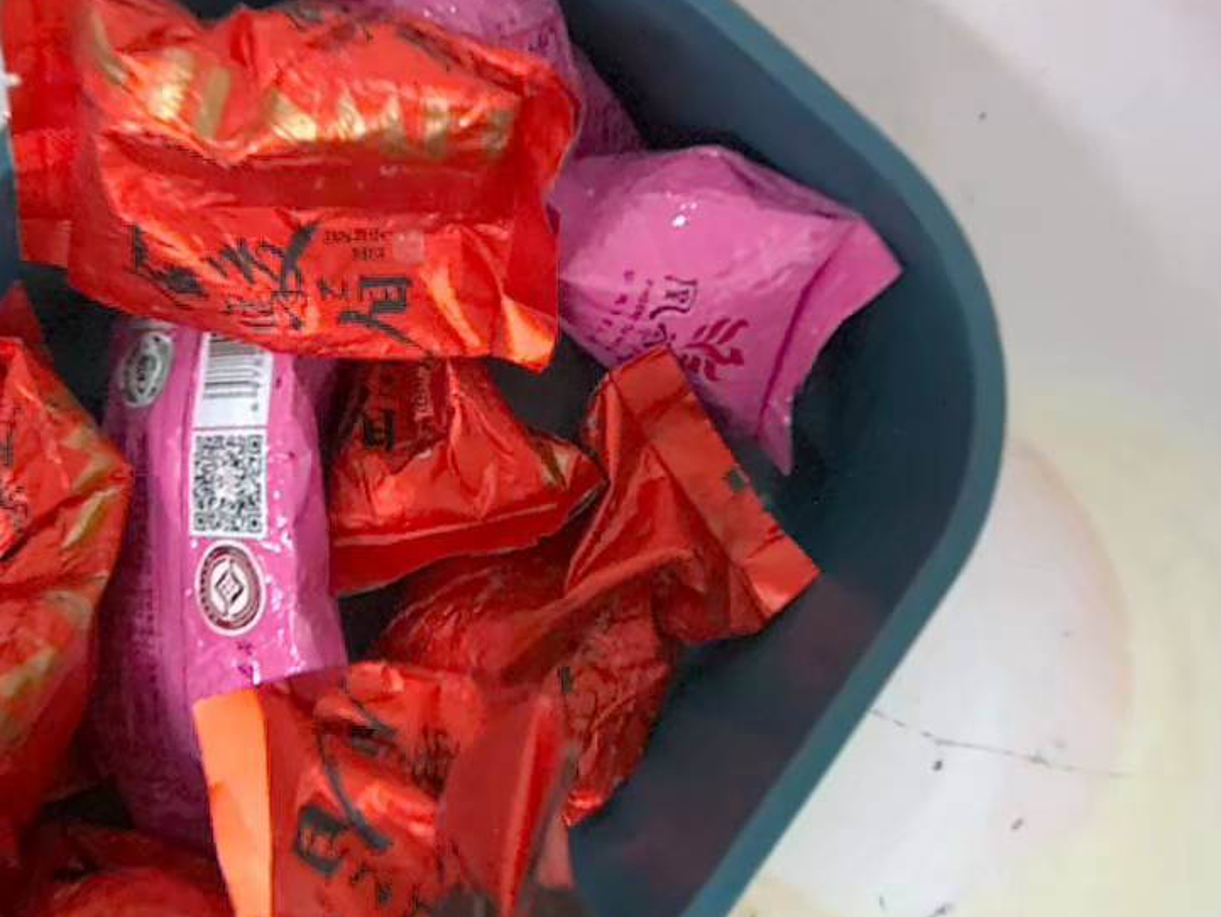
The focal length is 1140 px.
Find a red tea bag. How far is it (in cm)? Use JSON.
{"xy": [283, 176], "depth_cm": 18.2}
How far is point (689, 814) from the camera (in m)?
0.198
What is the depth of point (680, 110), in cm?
22.5
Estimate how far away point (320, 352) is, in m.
0.194
